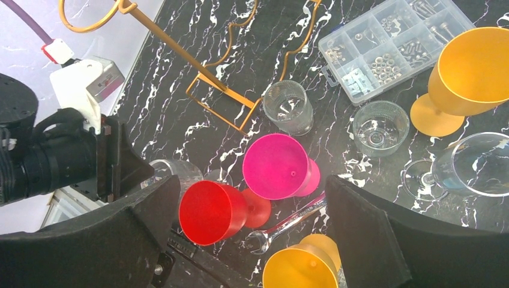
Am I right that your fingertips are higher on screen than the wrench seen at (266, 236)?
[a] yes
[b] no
a
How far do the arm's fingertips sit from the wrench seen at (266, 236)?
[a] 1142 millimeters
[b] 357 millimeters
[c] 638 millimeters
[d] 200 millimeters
b
